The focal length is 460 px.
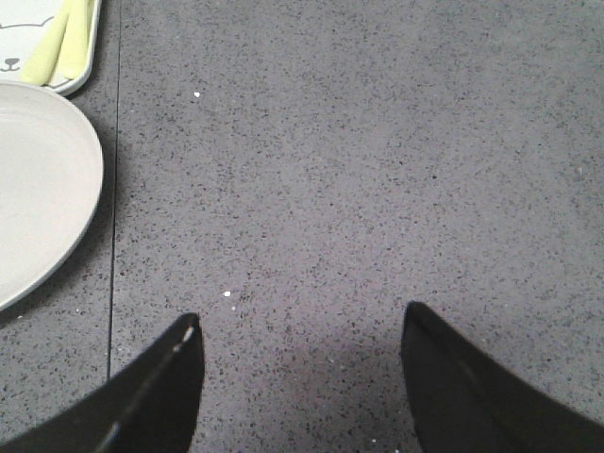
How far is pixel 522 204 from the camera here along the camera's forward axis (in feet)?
1.122

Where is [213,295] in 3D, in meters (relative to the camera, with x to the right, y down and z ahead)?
(-0.055, 0.052, 0.301)

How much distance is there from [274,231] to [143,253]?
0.089m

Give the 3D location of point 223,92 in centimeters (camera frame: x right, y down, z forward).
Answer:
(-6.3, -10.3, 38.9)

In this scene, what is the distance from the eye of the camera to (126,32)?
42.1 cm

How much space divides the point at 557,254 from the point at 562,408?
288mm

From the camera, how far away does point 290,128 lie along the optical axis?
0.371 metres

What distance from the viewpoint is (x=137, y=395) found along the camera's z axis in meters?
0.077

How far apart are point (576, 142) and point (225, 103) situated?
283 millimetres

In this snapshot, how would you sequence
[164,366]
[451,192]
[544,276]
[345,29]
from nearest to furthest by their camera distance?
1. [164,366]
2. [544,276]
3. [451,192]
4. [345,29]

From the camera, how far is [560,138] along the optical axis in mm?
374

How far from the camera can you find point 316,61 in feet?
1.344

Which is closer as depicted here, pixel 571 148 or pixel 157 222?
pixel 157 222

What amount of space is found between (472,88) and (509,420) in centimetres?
37.8

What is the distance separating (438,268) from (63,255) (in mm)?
239

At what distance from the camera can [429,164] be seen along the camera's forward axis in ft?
1.174

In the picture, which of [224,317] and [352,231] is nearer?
[224,317]

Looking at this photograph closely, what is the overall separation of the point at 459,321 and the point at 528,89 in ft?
0.733

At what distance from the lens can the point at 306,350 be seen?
286 mm

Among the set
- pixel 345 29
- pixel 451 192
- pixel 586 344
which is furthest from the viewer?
pixel 345 29

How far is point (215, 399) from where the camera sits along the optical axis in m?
0.270

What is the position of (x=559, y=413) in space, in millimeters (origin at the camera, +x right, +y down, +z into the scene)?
(38, 29, 68)

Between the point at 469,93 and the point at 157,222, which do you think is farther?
the point at 469,93
